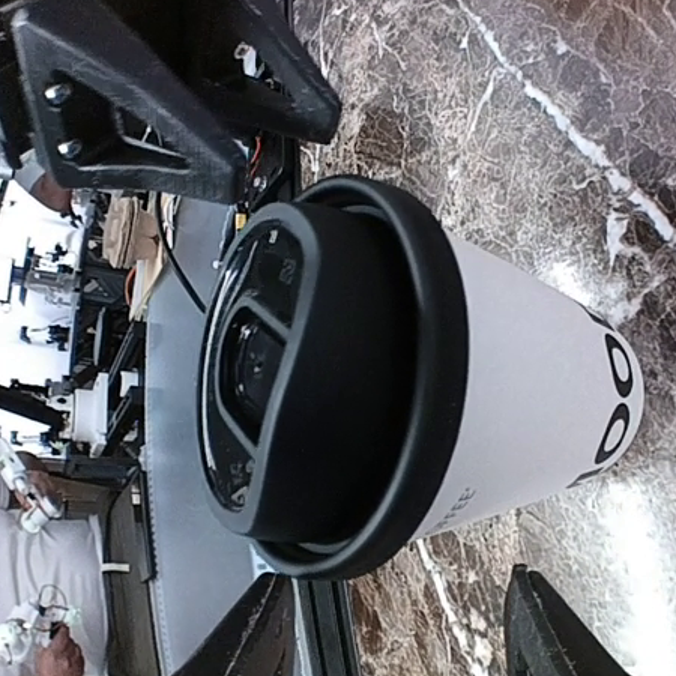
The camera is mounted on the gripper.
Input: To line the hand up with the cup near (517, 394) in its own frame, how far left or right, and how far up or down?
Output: right by 2.3 centimetres; up by 3.6 centimetres
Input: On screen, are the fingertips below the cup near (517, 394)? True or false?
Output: true
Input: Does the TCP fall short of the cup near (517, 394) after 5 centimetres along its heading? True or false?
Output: false
